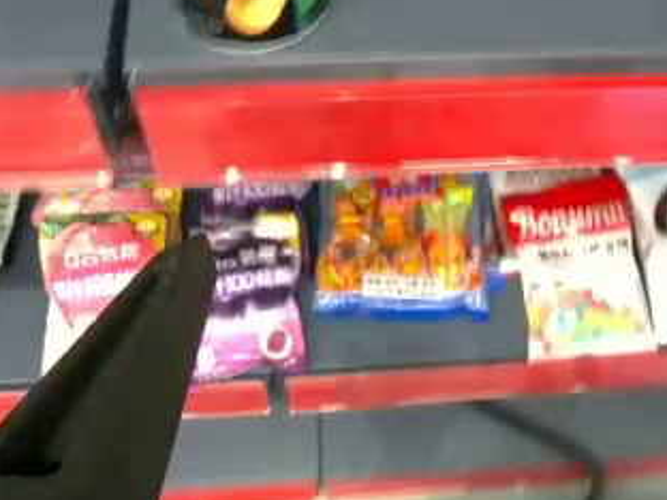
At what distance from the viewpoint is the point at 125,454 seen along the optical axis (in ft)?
0.312

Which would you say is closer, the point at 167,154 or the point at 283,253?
the point at 167,154

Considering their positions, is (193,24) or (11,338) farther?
(11,338)

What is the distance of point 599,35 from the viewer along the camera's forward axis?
27.0 cm

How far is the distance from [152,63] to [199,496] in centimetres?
82.6

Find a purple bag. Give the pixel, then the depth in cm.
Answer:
(244, 293), 65.4 cm

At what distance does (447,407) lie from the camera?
3.258 ft

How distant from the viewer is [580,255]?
0.628 metres

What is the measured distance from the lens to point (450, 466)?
97.5 centimetres

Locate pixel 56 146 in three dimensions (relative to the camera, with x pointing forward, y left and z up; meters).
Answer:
(0.294, 0.105, 0.039)

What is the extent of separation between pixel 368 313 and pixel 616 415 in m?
0.546

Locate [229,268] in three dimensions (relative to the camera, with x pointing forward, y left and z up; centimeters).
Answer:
(66.8, 9.2, -1.8)

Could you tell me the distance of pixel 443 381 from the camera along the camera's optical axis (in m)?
0.640

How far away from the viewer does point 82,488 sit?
83 millimetres

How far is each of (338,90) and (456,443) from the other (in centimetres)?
80.5

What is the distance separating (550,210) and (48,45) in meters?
0.474

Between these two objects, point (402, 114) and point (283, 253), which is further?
point (283, 253)

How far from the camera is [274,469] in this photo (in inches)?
38.65
